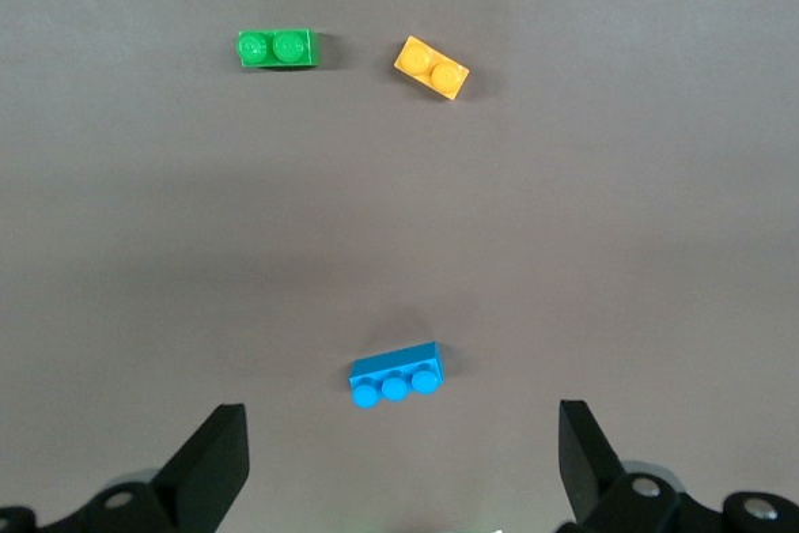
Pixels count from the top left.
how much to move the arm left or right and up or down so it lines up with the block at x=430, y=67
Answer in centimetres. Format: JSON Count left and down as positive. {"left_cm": -0.2, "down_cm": -16.5}
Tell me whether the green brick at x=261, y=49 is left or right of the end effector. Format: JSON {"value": "left"}
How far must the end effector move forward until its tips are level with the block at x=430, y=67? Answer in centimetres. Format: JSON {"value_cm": 32.8}
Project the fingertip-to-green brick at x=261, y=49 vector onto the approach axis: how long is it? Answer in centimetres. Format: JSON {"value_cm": 30.7}
